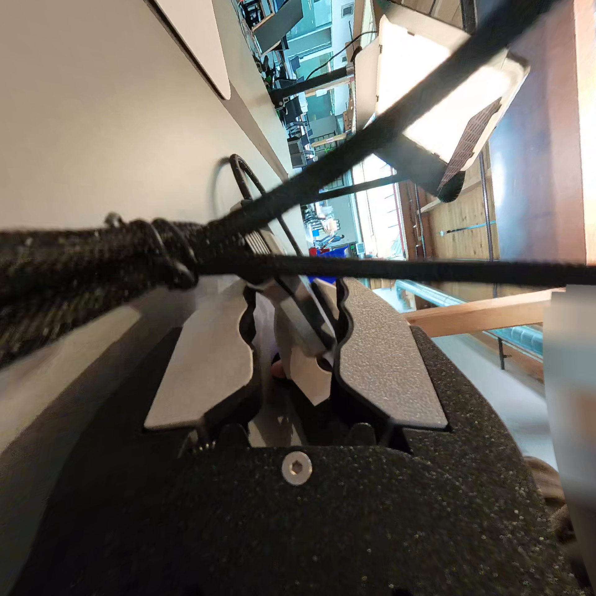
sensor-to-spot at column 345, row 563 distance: 39mm
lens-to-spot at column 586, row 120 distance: 1579mm
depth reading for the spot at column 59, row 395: 70mm
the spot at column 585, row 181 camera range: 1643mm
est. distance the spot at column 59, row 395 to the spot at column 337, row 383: 78mm
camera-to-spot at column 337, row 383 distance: 72mm
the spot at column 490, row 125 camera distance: 447mm
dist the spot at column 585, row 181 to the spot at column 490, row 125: 2008mm
